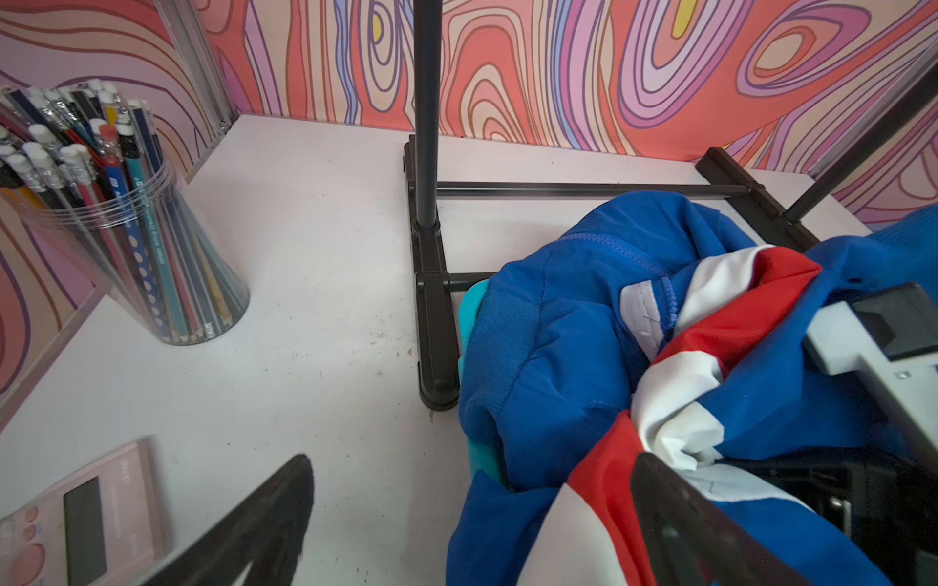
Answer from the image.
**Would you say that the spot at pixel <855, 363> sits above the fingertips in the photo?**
Yes

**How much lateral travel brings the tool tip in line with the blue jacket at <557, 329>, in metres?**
0.051 m to the right

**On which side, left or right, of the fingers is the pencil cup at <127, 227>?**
Left

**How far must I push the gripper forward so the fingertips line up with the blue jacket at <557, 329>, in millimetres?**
101 mm

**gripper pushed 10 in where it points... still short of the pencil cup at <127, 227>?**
No

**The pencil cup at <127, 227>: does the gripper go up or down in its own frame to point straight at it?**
Up

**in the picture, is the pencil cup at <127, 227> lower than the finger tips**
No

